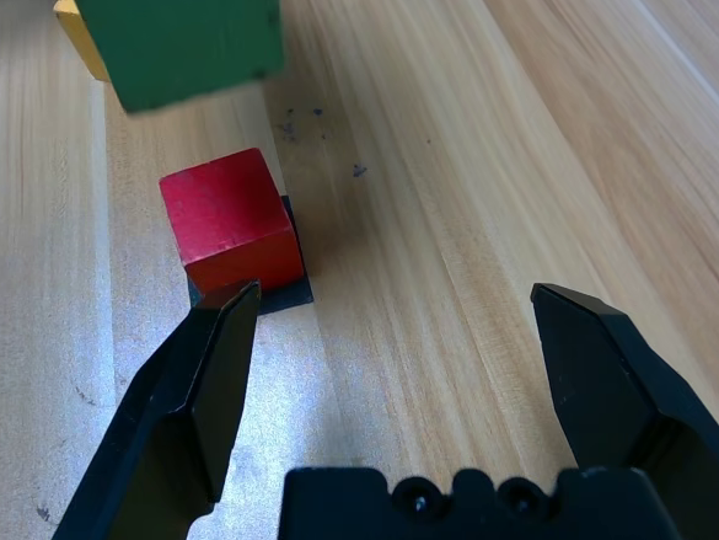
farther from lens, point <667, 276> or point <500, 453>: Point <667, 276>.
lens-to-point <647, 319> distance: 19.2 cm.
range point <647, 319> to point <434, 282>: 8.5 cm.
